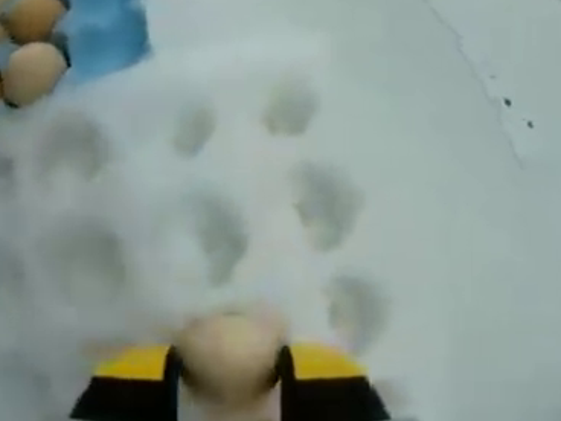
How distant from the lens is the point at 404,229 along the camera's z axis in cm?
16.9

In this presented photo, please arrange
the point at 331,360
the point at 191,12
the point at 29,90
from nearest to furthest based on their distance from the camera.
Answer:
the point at 331,360, the point at 29,90, the point at 191,12

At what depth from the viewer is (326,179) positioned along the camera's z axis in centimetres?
14.6

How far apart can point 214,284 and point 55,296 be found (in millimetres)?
71

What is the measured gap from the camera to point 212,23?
0.585 ft

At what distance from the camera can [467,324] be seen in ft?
0.543

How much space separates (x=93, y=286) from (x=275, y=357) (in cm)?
7.8

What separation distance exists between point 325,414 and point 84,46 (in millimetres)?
194

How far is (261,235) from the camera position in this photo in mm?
132

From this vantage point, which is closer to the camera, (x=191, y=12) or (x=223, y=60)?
(x=223, y=60)

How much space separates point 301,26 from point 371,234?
0.141 metres

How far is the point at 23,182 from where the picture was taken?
115 mm

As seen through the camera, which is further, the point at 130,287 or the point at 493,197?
the point at 493,197

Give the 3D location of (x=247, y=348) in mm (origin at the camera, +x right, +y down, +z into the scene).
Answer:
(-10, 46, 100)

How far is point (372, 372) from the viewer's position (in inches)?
5.75

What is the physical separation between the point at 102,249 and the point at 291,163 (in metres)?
0.090

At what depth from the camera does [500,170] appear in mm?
196

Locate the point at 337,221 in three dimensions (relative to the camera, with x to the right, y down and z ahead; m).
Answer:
(0.026, 0.005, 0.145)

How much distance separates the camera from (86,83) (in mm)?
129

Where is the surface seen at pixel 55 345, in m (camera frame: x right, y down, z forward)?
(-0.095, 0.061, 0.105)

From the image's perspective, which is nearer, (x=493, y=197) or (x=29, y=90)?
(x=29, y=90)

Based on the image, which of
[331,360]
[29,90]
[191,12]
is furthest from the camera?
[191,12]

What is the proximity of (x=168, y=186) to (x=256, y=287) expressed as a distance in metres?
0.055
